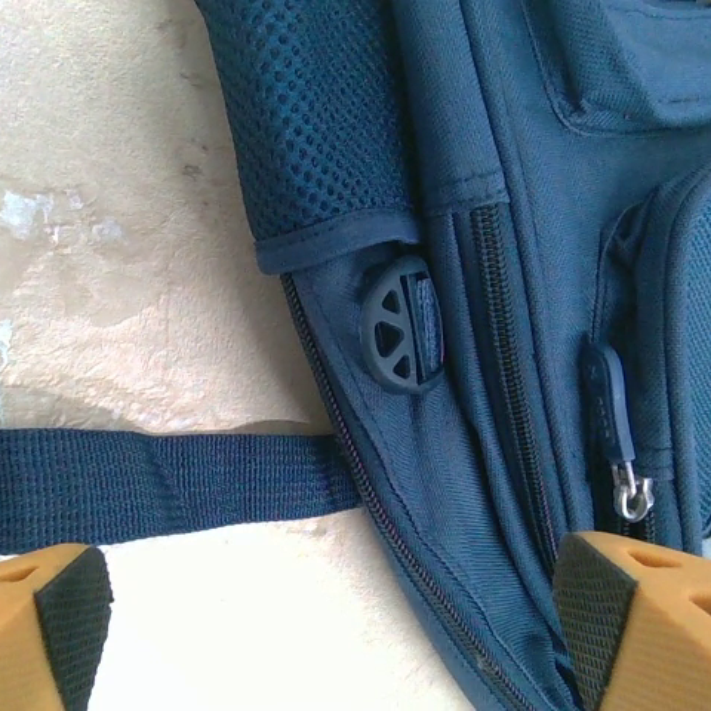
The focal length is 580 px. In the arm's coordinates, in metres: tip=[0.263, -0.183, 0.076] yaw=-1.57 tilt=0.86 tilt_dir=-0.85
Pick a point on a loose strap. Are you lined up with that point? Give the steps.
Loose strap: pixel (77, 489)
Going straight down, the gripper lands at: (168, 512)
Error right in the picture ≈ -0.023 m
Error up in the picture ≈ 0.008 m
Picture right, in the arm's axes = (cos(yaw), sin(yaw)) = (cos(-1.57), sin(-1.57)) = (0.001, -1.000)
Picture up, in the arm's axes = (-sin(yaw), cos(yaw)) = (1.000, 0.001)
Move = error right · picture right + error up · picture up = -0.023 · (0.001, -1.000) + 0.008 · (1.000, 0.001) = (0.008, 0.023) m
Target = tip + move = (0.263, -0.183) + (0.008, 0.023) = (0.271, -0.160) m
Length of the move = √(0.008² + 0.023²) = 0.024 m
Lined up (within 0.02 m)? 0.024 ≥ 0.02, so no
